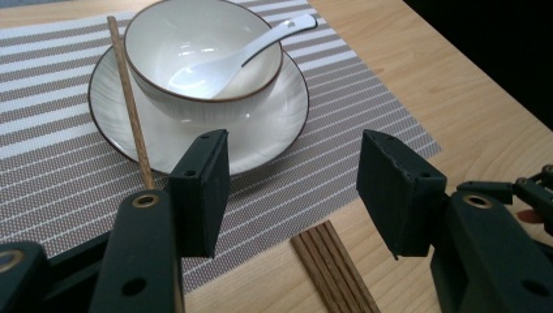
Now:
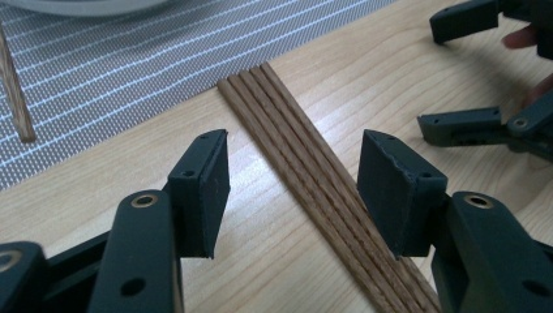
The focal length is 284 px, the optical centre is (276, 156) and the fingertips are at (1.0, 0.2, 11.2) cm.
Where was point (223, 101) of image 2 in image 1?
[296, 255]
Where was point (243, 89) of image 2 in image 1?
[311, 245]
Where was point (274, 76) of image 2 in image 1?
[334, 234]
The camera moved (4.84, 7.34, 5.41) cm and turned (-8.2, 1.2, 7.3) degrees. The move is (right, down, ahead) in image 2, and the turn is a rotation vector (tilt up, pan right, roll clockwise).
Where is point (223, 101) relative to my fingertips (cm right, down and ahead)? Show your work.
In image 1: (296, 255)
Lens distortion: small
Corrected for the turn = (296, 255) rotated by (8.2, -1.2, -7.3) degrees = (299, 208)
Disparity in y = 208 - 101 = 107 px
Pixels from centre = 208 - 156 = 52 px
Depth = (focal length * move down - pixels from centre * move ahead) / disparity = (284 * 7.34 - 52 * 5.41) / 107 = (2084.56 - 281.32) / 107 = 1803.24 / 107 = 16.9 cm
Right of the camera = (x - centre x) * depth / focal length = (223 - 276) * 16.9 / 284 = -3.2 cm
Down from the camera = (y - centre y) * depth / focal length = (101 - 156) * 16.9 / 284 = -3.3 cm
Offset = (right, down, depth) - fingertips = (-3.2, -3.3, 16.9) - (1.0, 0.2, 11.2) = (-4.2, -3.5, 5.7) cm
Between the fingers? no
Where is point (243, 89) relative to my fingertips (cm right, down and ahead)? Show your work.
In image 1: (311, 245)
Lens distortion: small
Corrected for the turn = (311, 245) rotated by (8.2, -1.2, -7.3) degrees = (312, 197)
Disparity in y = 197 - 89 = 108 px
Pixels from centre = 197 - 156 = 41 px
Depth = (focal length * move down - pixels from centre * move ahead) / disparity = (284 * 7.34 - 41 * 5.41) / 108 = (2084.56 - 221.81) / 108 = 1862.75 / 108 = 17.2 cm
Right of the camera = (x - centre x) * depth / focal length = (243 - 276) * 17.2 / 284 = -2.0 cm
Down from the camera = (y - centre y) * depth / focal length = (89 - 156) * 17.2 / 284 = -4.1 cm
Offset = (right, down, depth) - fingertips = (-2.0, -4.1, 17.2) - (1.0, 0.2, 11.2) = (-3.0, -4.3, 6.0) cm
Between the fingers? no
